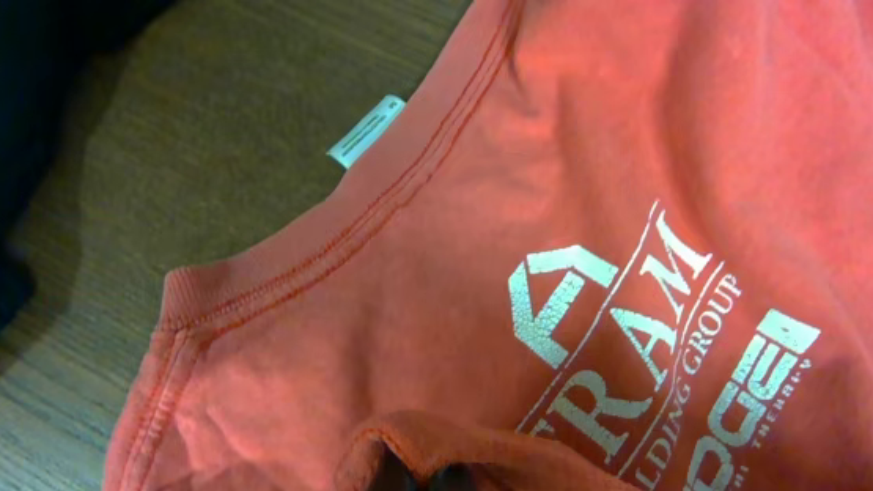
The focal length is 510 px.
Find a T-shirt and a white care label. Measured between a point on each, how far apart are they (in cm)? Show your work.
T-shirt: pixel (589, 301), depth ≈ 16.1 cm
White care label: pixel (354, 143), depth ≈ 18.4 cm
Offset in the image plane ≈ 9.5 cm
Depth offset = 18.4 - 16.1 = 2.3 cm
Straight-line distance = sqrt(offset in the image plane^2 + depth offset^2) = sqrt(9.5^2 + 2.3^2) = 9.8 cm
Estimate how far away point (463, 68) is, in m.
0.184
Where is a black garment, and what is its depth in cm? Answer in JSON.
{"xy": [8, 47], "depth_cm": 18.2}
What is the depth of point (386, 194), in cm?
17.3
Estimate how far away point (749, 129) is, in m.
0.165
